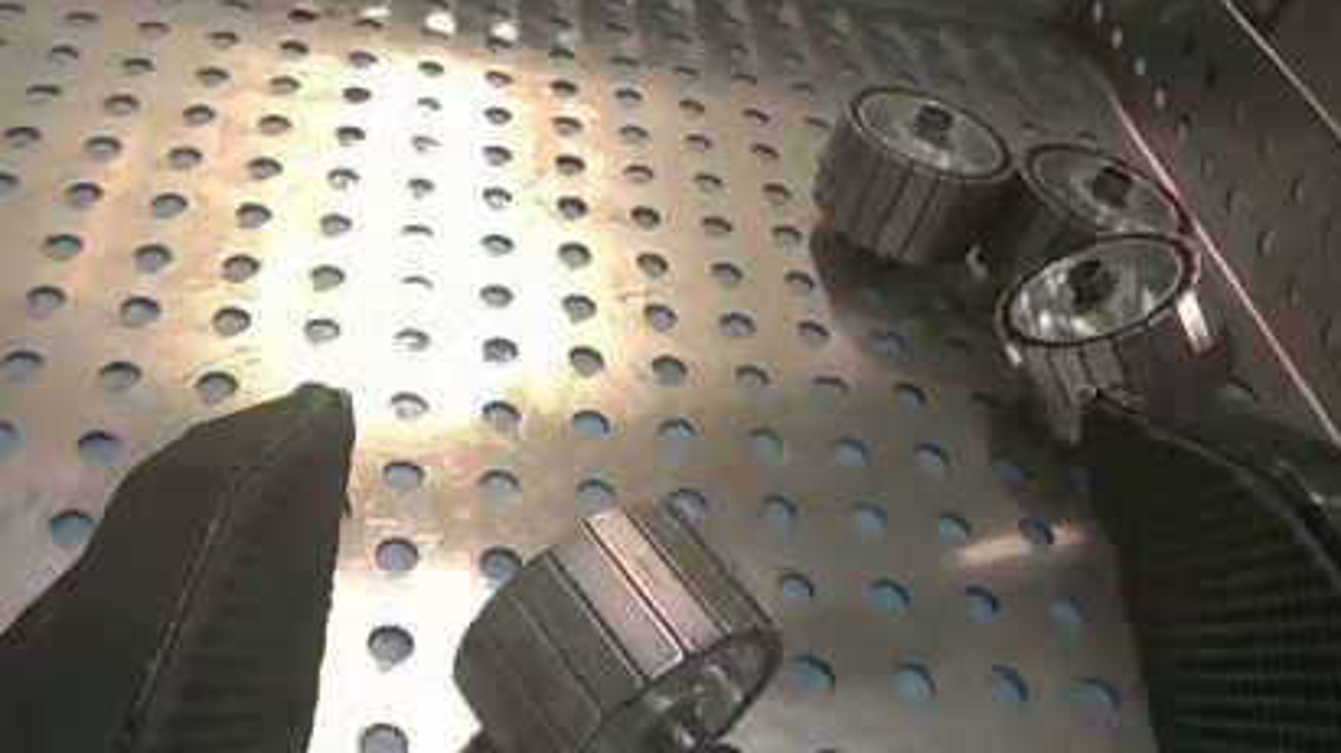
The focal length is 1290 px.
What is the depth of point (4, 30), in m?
0.259
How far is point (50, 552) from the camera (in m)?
0.172
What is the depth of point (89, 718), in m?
0.064
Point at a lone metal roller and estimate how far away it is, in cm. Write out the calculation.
Pixel: (621, 663)
Edges: (498, 751), (728, 568)
Apparent size = √((728 − 498)² + (751 − 568)²) = 294 px
Actual size ≈ 3.5 cm
Depth = focal length × actual size / apparent size = 1290 × 3.5 / 294 = 15.4 cm
